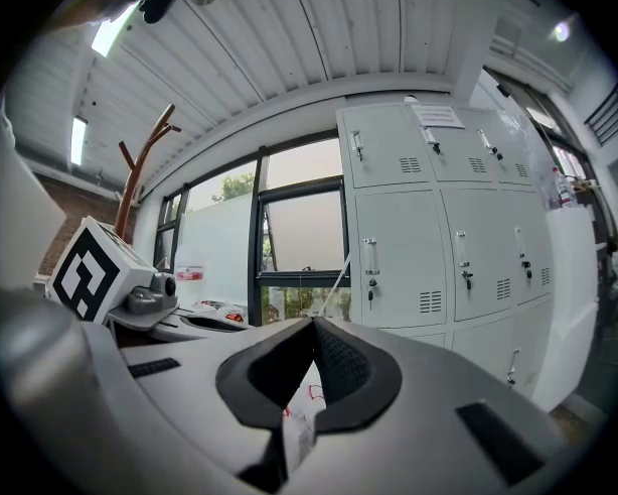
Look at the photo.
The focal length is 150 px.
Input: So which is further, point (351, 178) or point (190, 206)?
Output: point (190, 206)
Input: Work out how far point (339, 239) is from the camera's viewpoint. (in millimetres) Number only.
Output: 1286
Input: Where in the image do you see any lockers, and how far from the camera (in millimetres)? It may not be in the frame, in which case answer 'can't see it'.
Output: (403, 258), 402 mm
